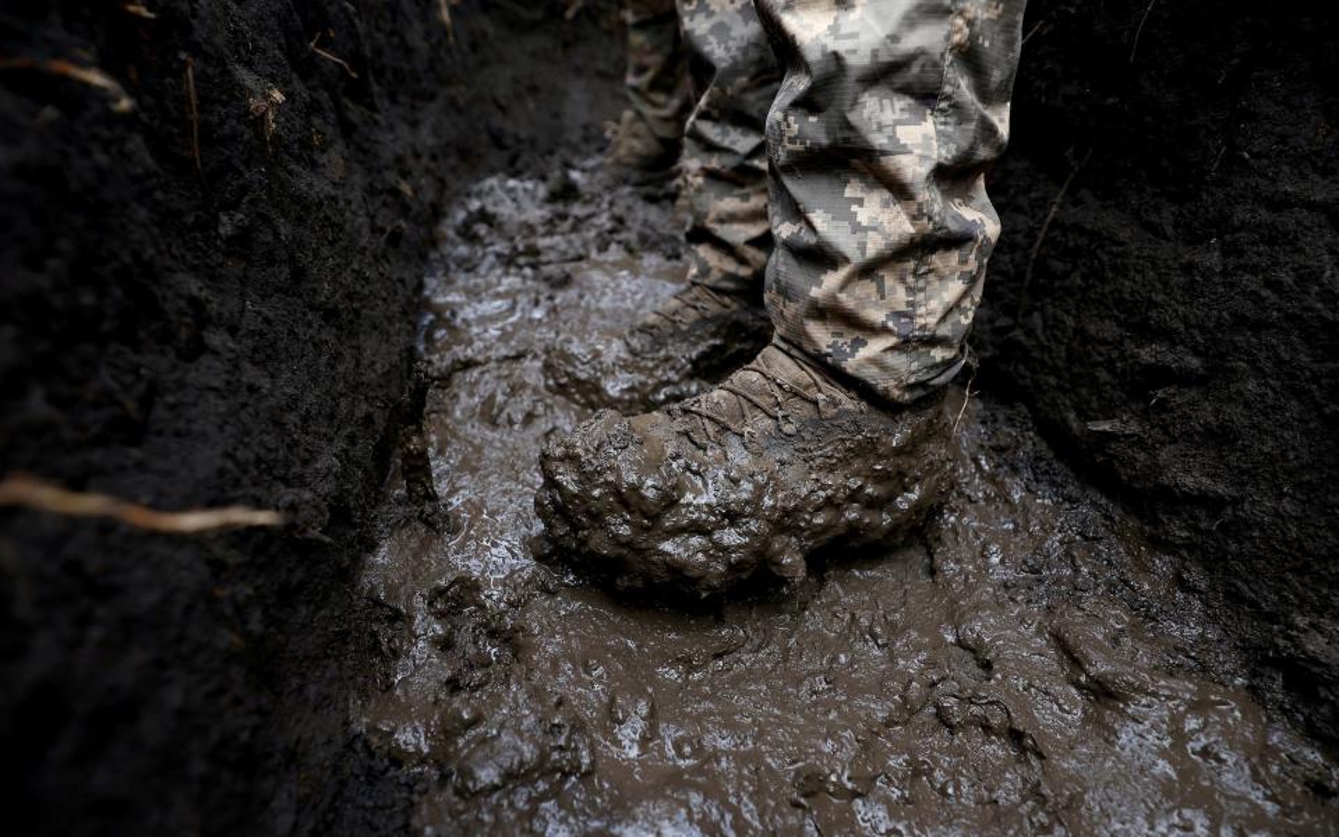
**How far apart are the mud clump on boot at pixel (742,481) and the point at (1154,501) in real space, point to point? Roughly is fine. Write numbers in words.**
Thirty-three centimetres

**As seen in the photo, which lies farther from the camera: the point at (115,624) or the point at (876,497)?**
The point at (876,497)

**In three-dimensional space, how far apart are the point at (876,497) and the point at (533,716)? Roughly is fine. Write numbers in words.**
Thirty centimetres

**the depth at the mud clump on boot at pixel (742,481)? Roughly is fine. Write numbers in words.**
Sixty-three centimetres

